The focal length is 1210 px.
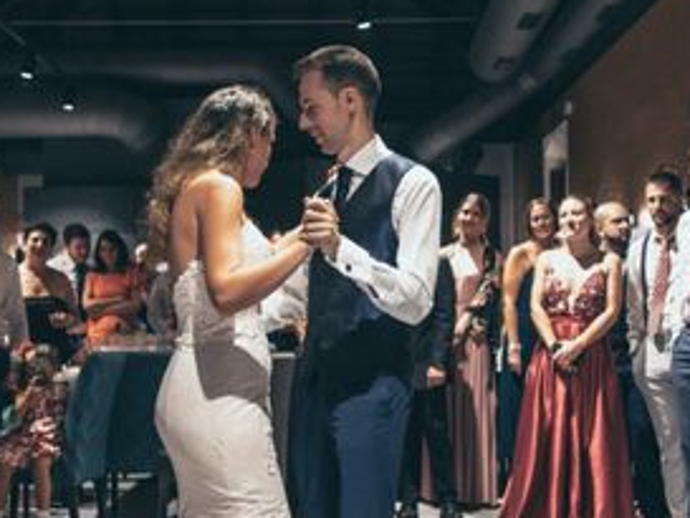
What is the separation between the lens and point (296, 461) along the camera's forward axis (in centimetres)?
254

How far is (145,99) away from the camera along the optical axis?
13576mm

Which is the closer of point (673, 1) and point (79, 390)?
point (79, 390)

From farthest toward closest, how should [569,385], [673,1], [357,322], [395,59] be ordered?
[395,59]
[673,1]
[569,385]
[357,322]

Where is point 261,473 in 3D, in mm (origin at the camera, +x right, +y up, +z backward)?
(-177, -458, -2554)

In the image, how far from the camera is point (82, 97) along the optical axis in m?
12.3

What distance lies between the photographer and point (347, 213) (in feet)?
8.43

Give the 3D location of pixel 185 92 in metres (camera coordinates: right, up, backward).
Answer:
(-1.90, 1.99, -14.50)

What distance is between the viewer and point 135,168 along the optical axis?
50.9 feet

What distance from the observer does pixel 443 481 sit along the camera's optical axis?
6173 mm

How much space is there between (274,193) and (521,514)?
35.4ft

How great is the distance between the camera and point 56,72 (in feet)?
42.5

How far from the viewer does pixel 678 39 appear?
7986mm

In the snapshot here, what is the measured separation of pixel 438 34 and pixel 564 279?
35.4 ft

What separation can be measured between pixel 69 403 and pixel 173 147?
120 inches

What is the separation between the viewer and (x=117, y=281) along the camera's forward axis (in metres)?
7.59

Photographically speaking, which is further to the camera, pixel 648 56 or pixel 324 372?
pixel 648 56

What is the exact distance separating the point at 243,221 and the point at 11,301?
336 centimetres

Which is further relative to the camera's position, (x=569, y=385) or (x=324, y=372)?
(x=569, y=385)

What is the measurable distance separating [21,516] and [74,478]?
4.80 ft

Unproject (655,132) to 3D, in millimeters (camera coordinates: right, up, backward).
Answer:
(2213, 897, -8611)

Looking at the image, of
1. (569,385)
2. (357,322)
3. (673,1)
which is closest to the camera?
(357,322)

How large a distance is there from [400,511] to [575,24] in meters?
4.71
